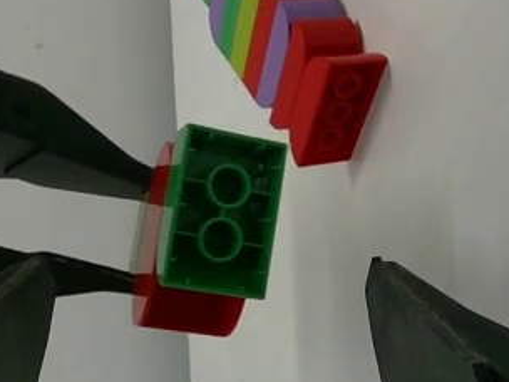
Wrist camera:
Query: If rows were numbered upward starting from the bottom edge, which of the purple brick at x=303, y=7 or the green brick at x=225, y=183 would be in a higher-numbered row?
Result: the purple brick
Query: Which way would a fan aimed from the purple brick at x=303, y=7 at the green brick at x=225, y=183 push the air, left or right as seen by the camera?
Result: left
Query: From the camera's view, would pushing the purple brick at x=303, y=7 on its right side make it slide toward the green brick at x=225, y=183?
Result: yes
